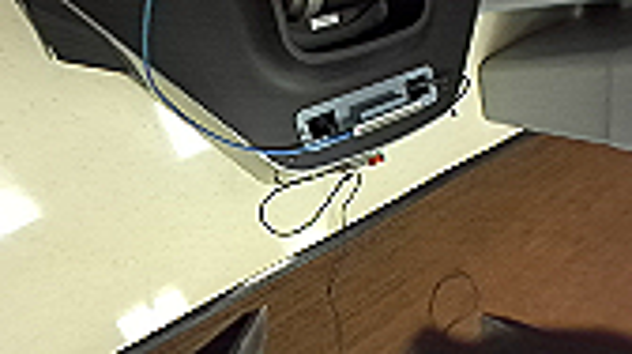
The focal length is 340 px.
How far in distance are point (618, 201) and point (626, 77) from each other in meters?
1.139

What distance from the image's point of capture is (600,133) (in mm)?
849

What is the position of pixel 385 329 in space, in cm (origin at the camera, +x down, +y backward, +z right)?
(49.7, -111.3, 22.7)

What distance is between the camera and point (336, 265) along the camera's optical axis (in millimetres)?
984

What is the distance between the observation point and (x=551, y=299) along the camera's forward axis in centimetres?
147.9

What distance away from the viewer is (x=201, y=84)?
37.7 cm

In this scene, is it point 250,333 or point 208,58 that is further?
point 208,58

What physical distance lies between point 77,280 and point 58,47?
1.696ft

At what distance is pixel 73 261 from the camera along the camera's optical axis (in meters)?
0.692

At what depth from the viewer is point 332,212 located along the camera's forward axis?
92.2 centimetres

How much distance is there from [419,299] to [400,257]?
7.59 inches

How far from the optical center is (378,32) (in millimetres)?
486

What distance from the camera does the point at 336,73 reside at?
17.28 inches

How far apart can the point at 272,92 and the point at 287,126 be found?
0.148ft

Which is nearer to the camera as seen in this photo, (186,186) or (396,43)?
(396,43)

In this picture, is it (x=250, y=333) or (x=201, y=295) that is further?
(x=201, y=295)

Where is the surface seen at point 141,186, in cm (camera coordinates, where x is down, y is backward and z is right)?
(1.9, -70.4, -36.1)
